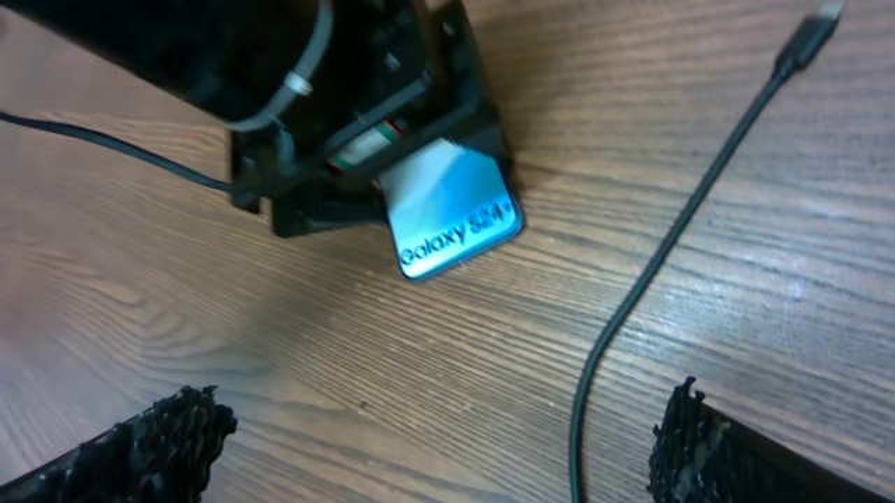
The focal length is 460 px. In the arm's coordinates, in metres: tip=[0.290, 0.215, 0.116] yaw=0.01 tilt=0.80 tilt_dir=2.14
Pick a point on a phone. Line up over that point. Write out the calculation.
Phone: at (452, 204)
Where the gripper would land: (578, 384)
Offset right in the image ~ -0.059 m
Offset up in the image ~ 0.092 m
Image right, in the arm's axes = (cos(yaw), sin(yaw)) = (cos(0.01), sin(0.01)) = (1.000, 0.010)
Image up, in the arm's axes = (-sin(yaw), cos(yaw)) = (-0.010, 1.000)
Move = offset right * image right + offset up * image up = -0.059 * (1.000, 0.010) + 0.092 * (-0.010, 1.000) = (-0.060, 0.091) m
Goal = tip + move = (0.290, 0.215) + (-0.060, 0.091) = (0.230, 0.306) m
Distance to move = sqrt((-0.060)**2 + 0.091**2) = 0.109 m
Lined up to begin with (within 0.02 m)? 0.109 >= 0.02, so no
